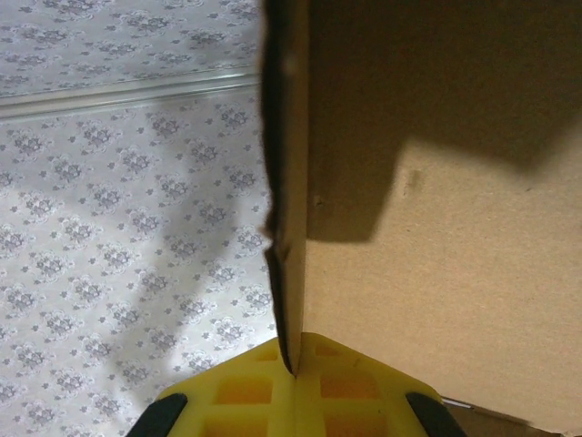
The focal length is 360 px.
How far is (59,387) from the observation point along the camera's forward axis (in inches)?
26.96

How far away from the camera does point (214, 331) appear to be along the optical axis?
27.16 inches

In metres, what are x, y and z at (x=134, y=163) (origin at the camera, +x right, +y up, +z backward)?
(-0.298, 0.105, -0.667)

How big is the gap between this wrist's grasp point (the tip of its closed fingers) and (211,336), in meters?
0.647

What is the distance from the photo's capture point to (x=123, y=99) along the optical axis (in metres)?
0.648

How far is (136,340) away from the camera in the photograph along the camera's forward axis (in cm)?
68.5

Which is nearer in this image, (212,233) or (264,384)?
(264,384)

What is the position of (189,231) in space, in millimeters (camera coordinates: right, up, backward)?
(-196, -24, -678)

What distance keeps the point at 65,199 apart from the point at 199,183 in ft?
0.843

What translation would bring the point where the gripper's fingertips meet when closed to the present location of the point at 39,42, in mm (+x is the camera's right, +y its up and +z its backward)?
(-328, 264, -362)

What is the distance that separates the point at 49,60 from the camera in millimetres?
509

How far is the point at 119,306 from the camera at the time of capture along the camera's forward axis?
68.1 cm

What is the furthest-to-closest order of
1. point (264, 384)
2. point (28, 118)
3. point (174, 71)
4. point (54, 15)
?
point (28, 118) > point (174, 71) > point (54, 15) > point (264, 384)

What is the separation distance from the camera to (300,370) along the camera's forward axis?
0.075 metres

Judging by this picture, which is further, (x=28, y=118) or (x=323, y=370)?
(x=28, y=118)

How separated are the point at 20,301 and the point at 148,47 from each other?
0.540m

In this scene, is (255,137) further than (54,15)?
Yes

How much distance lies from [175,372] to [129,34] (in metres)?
0.590

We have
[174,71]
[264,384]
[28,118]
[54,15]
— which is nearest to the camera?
[264,384]

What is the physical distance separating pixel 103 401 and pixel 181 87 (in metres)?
0.622

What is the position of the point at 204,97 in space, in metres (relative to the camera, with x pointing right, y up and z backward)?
(-0.165, 0.226, -0.663)

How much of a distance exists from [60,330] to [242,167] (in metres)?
0.474

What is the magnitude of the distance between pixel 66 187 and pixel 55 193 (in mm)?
26

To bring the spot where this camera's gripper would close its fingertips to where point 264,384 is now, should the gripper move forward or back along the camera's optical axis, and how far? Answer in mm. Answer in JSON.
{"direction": "back", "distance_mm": 21}

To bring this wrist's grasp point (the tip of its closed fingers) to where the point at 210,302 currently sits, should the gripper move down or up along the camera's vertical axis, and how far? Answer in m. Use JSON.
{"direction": "down", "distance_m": 0.127}

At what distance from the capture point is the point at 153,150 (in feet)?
2.187

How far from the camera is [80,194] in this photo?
66.7cm
